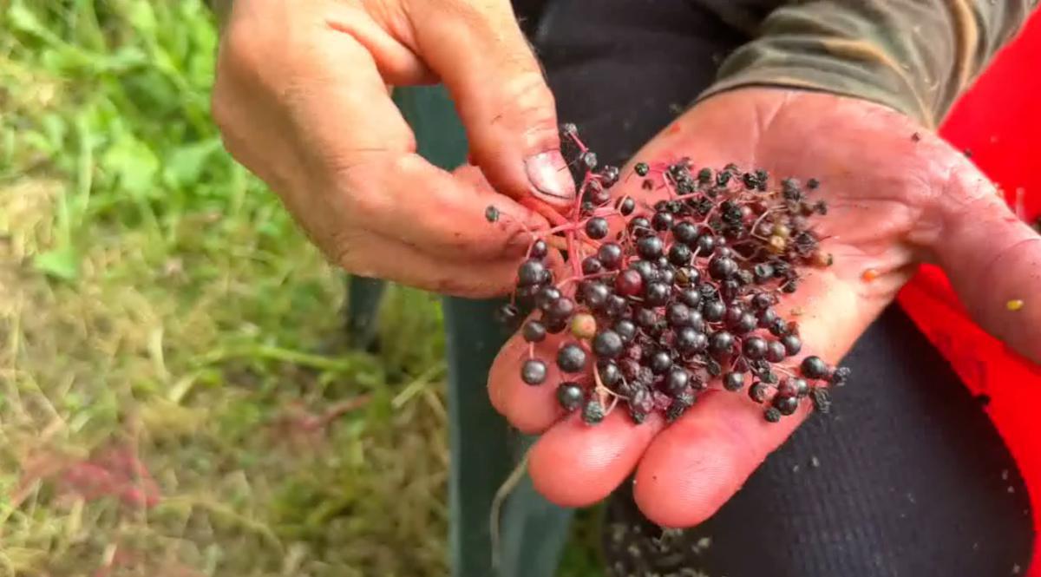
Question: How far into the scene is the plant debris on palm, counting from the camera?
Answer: The camera is 42.2 cm from the plant debris on palm.

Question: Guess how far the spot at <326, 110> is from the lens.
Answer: About 41.7 cm from the camera.

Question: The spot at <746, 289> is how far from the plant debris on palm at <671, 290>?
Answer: About 2.9 cm.

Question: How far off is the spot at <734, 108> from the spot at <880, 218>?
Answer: They're about 6.1 cm apart.

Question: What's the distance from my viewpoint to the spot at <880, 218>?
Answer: It's about 46.5 cm away.

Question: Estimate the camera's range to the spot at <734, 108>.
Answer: It's about 49.0 cm away.

